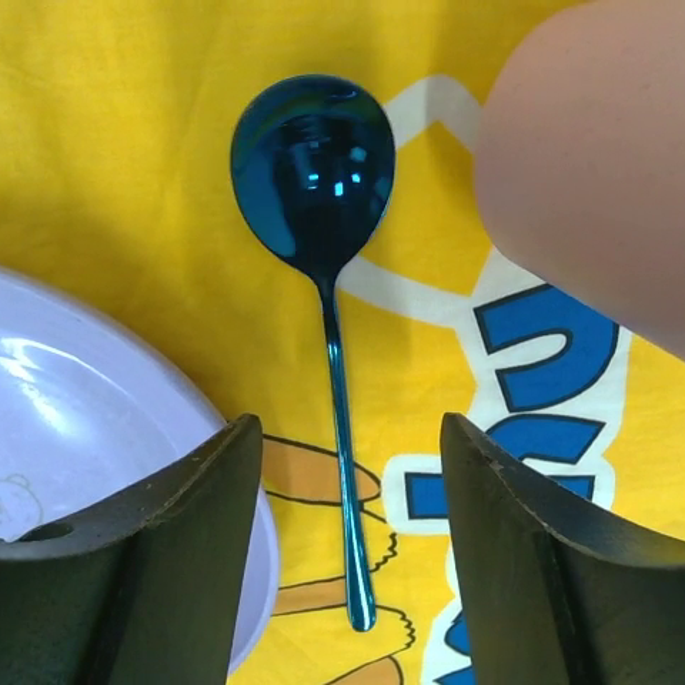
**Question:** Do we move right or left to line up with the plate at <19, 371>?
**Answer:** left

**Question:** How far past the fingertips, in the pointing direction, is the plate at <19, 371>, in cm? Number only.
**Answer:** 1.8

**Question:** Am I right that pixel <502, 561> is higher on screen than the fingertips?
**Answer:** no

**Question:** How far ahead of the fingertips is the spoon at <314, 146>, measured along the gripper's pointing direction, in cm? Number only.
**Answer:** 2.7

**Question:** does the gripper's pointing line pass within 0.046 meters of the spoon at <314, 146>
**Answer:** no

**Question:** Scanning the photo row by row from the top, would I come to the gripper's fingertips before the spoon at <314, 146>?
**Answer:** no

